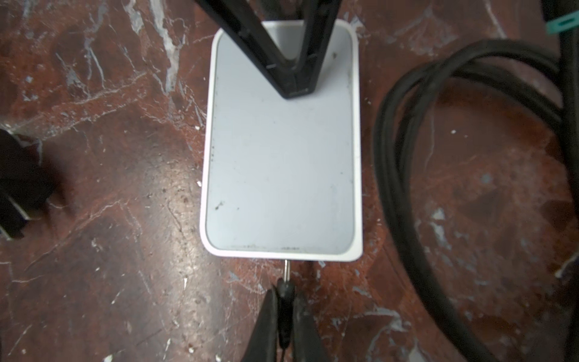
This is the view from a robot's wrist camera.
Query: Give me the depth of the point at (444, 282). [millimetres]
Result: From where the picture was taken, the point at (444, 282) is about 101 mm away.
Query: The point at (390, 349) or the point at (106, 67), farther from camera?
Result: Measured from the camera, the farther of the point at (390, 349) and the point at (106, 67) is the point at (106, 67).
Query: Please give distance of the point at (176, 39) from the point at (106, 67). [millimetres]
Result: As the crow flies, the point at (176, 39) to the point at (106, 67) is 47 mm.
Query: I'd like the distance from the camera to the point at (187, 188). [millimetres]
Result: The range from the camera to the point at (187, 188) is 115 mm.
Query: Give the depth of the point at (415, 343) relative to the camera. [millimetres]
Result: Looking through the camera, the point at (415, 343) is about 99 mm away.
Query: Roughly how far is the point at (187, 188) from the point at (75, 43) in the actual scene (millimetres)?
Result: distance from the point at (187, 188) to the point at (75, 43) is roughly 119 mm
